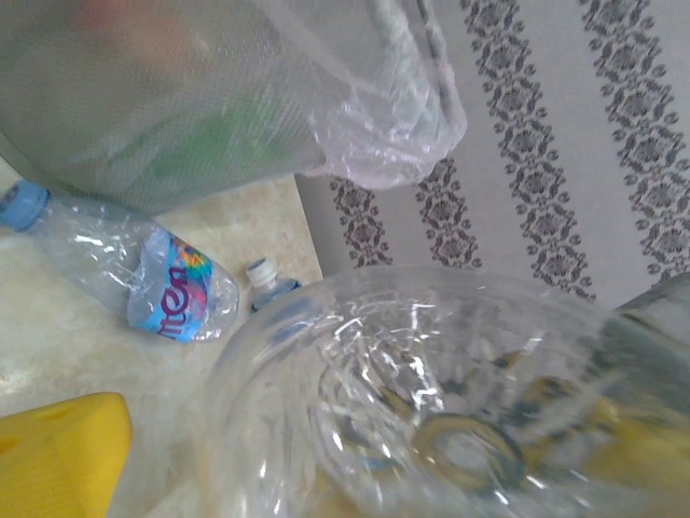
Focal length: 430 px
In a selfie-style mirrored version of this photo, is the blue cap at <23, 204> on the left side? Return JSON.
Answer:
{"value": "no"}
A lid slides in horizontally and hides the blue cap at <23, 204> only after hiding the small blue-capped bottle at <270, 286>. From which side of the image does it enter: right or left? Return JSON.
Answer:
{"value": "right"}
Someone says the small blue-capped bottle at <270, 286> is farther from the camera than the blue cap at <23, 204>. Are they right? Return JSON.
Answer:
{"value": "yes"}
